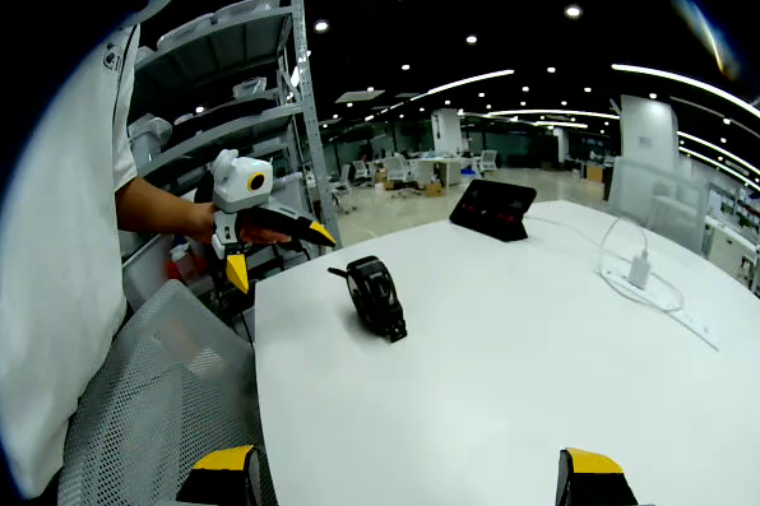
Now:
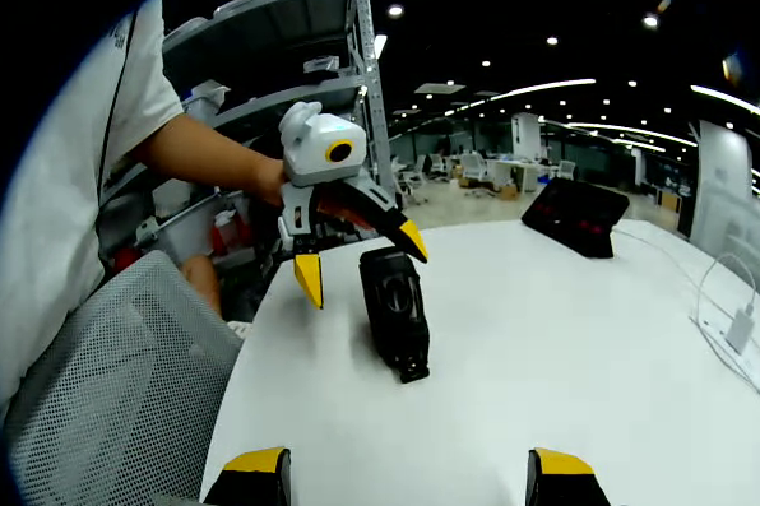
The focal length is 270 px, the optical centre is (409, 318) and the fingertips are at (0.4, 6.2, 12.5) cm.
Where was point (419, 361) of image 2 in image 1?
[399, 326]
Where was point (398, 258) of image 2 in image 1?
[376, 263]
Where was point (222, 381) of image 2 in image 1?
[246, 381]
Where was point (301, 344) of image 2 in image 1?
[303, 340]
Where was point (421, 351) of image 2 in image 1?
[399, 320]
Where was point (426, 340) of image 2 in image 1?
[401, 313]
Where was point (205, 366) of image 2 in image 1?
[230, 370]
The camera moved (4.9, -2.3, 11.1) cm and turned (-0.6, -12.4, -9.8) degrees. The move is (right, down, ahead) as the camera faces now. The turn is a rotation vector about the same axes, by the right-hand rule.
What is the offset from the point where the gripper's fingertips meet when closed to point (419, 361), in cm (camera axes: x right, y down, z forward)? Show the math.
Match in image 1: (399, 326)
Lens distortion: small
With the camera's turn undone = (399, 326) rotated by (0.6, 12.4, 9.8) degrees = (457, 326)
Disparity in x = 457 - 419 = 38 px
Pixels from centre = 457 - 409 = 48 px
Depth = (focal length × move right - pixels from centre × move ahead) / disparity = (270 × 4.9 - 48 × 11.1) / 38 = (1323 - 532.8) / 38 = 790.2 / 38 = 20.8 cm
Right of the camera = (x - centre x) × depth / focal length = (419 - 409) × 20.8 / 270 = 0.8 cm
Down from the camera = (y - centre y) × depth / focal length = (361 - 318) × 20.8 / 270 = 3.3 cm
Offset = (right, down, depth) - fingertips = (0.8, 3.3, 20.8) - (0.4, 6.2, 12.5) = (0.4, -2.9, 8.3) cm
Between the fingers? no
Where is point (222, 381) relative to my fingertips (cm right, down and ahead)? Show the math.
Match in image 1: (246, 381)
Lens distortion: too large to triangulate
Depth ≈ 24.8 cm
Right of the camera ≈ -21.3 cm
Down from the camera ≈ 7.2 cm
Offset = (right, down, depth) - fingertips = (-21.3, 7.2, 24.8) - (0.4, 6.2, 12.5) = (-21.7, 1.0, 12.3) cm
Between the fingers? no
